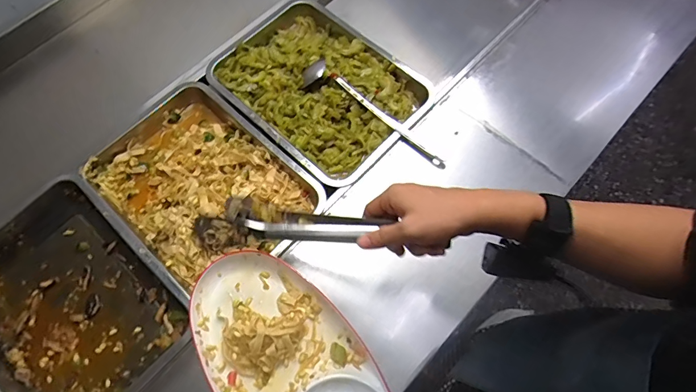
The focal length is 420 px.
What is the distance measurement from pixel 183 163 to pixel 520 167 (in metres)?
0.55

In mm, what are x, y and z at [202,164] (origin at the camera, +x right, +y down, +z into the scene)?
(-231, -50, 655)

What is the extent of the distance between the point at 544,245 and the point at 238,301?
39.6cm

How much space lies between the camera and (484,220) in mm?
404

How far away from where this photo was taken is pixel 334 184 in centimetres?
65.7

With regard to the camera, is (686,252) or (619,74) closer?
(686,252)

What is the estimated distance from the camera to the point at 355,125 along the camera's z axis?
2.388ft

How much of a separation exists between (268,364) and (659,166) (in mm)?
1899

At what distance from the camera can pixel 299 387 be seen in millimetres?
525

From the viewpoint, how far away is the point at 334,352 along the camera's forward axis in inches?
21.41

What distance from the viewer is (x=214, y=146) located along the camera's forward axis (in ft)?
2.23

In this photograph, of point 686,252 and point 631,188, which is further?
point 631,188

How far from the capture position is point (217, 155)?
26.12 inches

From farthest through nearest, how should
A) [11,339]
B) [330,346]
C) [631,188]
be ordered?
[631,188]
[11,339]
[330,346]

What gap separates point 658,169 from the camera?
1.75 meters

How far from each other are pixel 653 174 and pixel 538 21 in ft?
4.00

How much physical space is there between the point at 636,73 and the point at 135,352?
1004mm

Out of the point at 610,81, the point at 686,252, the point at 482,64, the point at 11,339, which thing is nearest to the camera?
the point at 686,252

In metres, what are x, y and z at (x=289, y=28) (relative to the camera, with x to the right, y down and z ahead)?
(-0.116, -0.330, 0.815)

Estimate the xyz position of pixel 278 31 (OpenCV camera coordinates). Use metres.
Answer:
(-0.135, -0.318, 0.802)

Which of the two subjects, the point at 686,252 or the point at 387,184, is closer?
the point at 686,252

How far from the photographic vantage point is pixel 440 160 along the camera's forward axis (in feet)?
2.25

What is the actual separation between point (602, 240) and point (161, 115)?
693 mm
